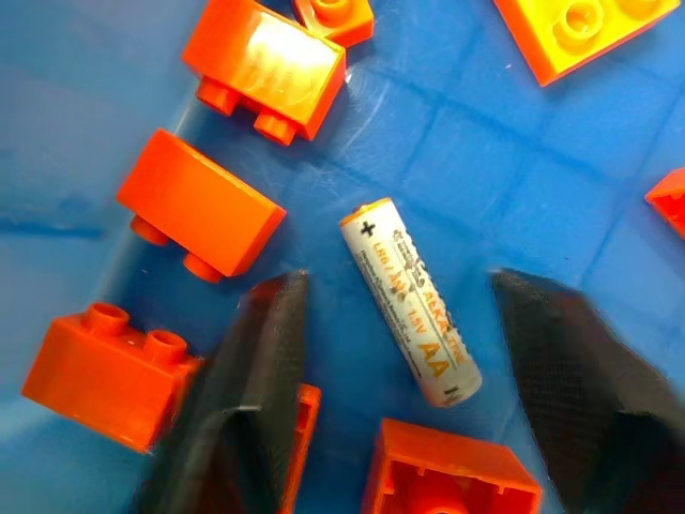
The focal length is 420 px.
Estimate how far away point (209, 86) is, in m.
0.095
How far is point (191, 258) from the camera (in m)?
0.098
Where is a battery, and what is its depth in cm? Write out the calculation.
Location: (410, 302)
Edge pixels: (361, 207), (461, 400)
Span in pixels = √((461 - 361)² + (400 - 207)²) = 217 px
Physical span ≈ 5.3 cm
Distance from the camera = focal length · physical span / span in pixels = 420 · 5.3 / 217 = 10.3 cm
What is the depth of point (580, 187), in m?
0.108
